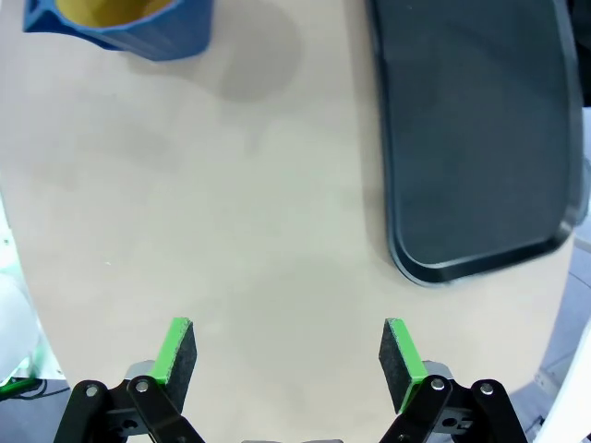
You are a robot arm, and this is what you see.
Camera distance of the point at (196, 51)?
About 7.8 in.
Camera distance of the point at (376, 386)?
About 12.6 in.
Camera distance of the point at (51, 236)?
About 8.7 in.
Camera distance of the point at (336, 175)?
About 9.8 in.
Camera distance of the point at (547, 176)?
About 11.2 in.
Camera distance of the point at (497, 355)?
About 13.8 in.
